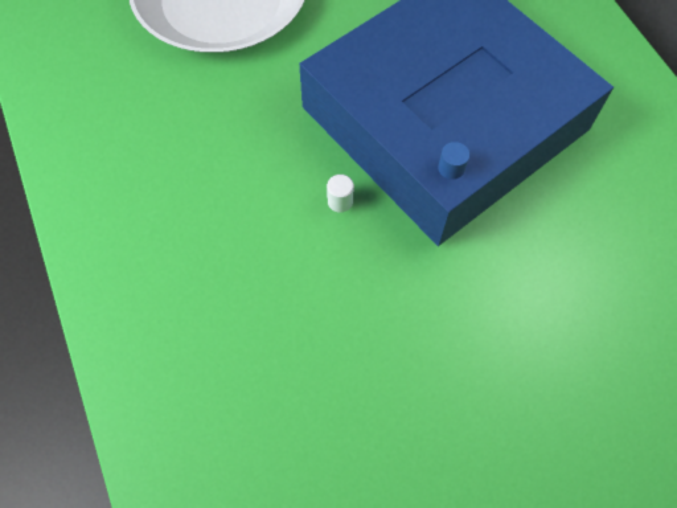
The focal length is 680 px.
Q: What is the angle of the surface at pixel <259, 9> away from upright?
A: 90 deg
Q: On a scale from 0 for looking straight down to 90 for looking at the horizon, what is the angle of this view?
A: 25 deg
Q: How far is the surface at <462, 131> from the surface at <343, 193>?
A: 11.8 centimetres
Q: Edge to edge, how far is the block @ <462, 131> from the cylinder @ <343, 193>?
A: 2.8 centimetres
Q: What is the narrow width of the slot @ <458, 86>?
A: 4.1 centimetres
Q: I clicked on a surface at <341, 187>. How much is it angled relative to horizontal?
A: 1 deg
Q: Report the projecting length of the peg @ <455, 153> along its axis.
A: 2.2 centimetres
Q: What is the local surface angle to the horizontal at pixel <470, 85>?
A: 0 deg
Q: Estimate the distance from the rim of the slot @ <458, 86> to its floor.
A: 0.4 centimetres
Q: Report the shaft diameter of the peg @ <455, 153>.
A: 2.3 centimetres
